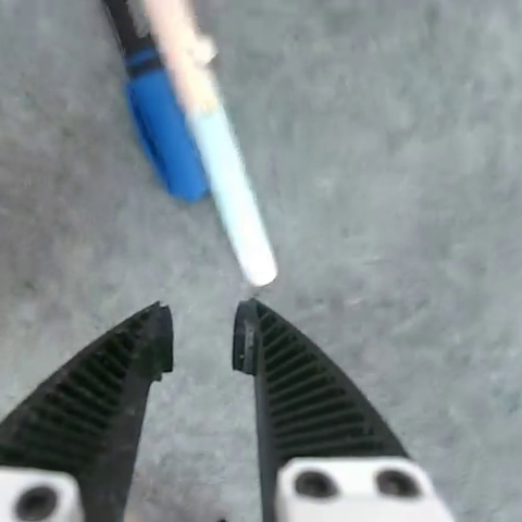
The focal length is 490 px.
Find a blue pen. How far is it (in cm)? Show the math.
Pixel: (165, 138)
Endpoints: (130, 108), (173, 91)
Apparent span = √((173 - 130)² + (108 - 91)²) = 46 px
Actual span ≈ 1.5 cm
Distance from the camera = focal length · actual span / apparent span = 490 · 1.5 / 46 = 16.0 cm
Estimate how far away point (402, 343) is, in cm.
18.7
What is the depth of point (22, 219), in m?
0.16
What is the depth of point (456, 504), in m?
0.22
